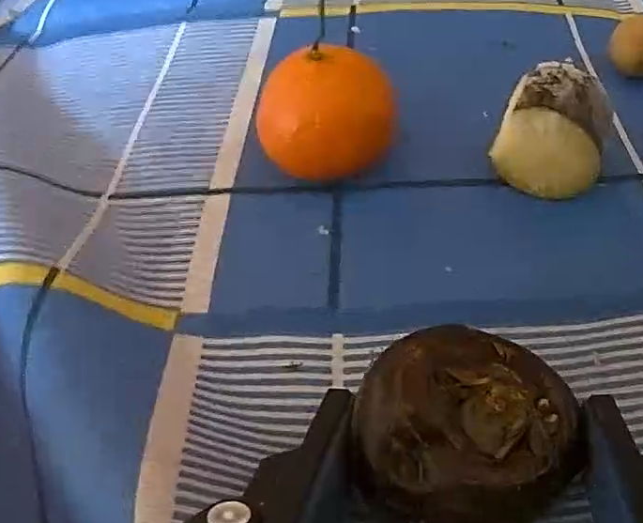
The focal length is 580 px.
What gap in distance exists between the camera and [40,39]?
26.0cm

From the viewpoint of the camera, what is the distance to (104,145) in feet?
0.657

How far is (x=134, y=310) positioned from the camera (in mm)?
146

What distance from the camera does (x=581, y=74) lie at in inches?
5.81

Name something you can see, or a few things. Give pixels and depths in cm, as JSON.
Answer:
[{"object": "small tan fruit", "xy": [642, 46], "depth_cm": 18.2}]

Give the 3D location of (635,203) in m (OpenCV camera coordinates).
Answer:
(0.094, -0.018, 0.155)

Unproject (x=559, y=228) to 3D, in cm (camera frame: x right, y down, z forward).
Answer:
(6.7, -0.9, 15.3)

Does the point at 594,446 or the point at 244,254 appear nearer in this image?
the point at 594,446

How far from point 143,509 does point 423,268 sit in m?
0.092

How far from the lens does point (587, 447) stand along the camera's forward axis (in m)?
0.097

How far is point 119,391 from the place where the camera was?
123 mm

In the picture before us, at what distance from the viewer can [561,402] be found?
9.9 centimetres

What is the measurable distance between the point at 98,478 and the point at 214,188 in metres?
0.098

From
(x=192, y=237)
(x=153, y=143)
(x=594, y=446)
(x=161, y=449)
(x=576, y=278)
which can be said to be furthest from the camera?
(x=153, y=143)

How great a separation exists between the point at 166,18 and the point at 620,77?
0.205 m

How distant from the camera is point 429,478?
95 millimetres

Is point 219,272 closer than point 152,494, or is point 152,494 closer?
point 152,494

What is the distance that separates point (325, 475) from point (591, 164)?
0.360ft
